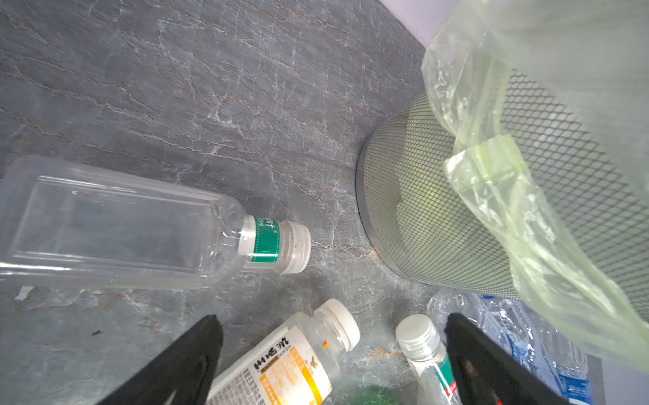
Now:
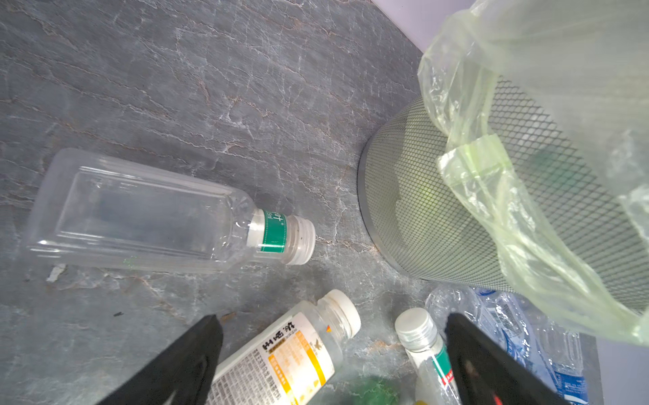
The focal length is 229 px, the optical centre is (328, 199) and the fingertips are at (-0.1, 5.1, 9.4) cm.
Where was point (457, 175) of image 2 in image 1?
[466, 180]
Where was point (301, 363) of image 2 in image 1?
[296, 383]
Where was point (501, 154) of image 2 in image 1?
[515, 157]
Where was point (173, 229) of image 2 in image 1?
[155, 241]
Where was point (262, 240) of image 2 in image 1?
[253, 250]
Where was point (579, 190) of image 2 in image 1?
[605, 199]
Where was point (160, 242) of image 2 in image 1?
[141, 255]
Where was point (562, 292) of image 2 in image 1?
[582, 311]
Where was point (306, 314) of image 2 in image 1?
[302, 327]
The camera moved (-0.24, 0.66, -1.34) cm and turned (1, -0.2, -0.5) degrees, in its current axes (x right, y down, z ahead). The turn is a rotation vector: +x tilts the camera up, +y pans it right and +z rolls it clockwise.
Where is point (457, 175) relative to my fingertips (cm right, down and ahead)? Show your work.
In image 1: (466, 180)
Lens distortion: small
With the camera's turn undone = (466, 180) rotated by (-1, 0.2, 0.5) degrees = (467, 185)
Disparity in x = 467 - 457 = 10 px
Pixels from centre = 467 - 328 = 139 px
Depth = (focal length * move right - pixels from centre * move ahead) / disparity = (229 * (-0.24) - 139 * (-1.34)) / 10 = (-54.96 - (-186.26)) / 10 = 131.3 / 10 = 13.1 cm
Right of the camera = (x - centre x) * depth / focal length = (457 - 328) * 13.1 / 229 = 7.4 cm
Down from the camera = (y - centre y) * depth / focal length = (175 - 199) * 13.1 / 229 = -1.4 cm
Offset = (right, down, depth) - fingertips = (7.4, -1.4, 13.1) - (-0.1, 5.1, 9.4) = (7.5, -6.5, 3.7) cm
If I closed now, would that point be between the fingertips? no
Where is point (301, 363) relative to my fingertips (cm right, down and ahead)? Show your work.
In image 1: (296, 383)
Lens distortion: small
With the camera's turn undone = (296, 383) rotated by (-1, 0.2, 0.5) degrees = (295, 389)
Disparity in y = 389 - 363 = 26 px
Pixels from centre = 389 - 199 = 190 px
Depth = (focal length * move down - pixels from centre * move ahead) / disparity = (229 * 0.66 - 190 * (-1.34)) / 26 = (151.14 - (-254.6)) / 26 = 405.74 / 26 = 15.6 cm
Right of the camera ≈ -1.8 cm
Down from the camera ≈ 10.5 cm
Offset = (right, down, depth) - fingertips = (-1.8, 10.5, 15.6) - (-0.1, 5.1, 9.4) = (-1.7, 5.4, 6.2) cm
If I closed now, would that point be between the fingertips? no
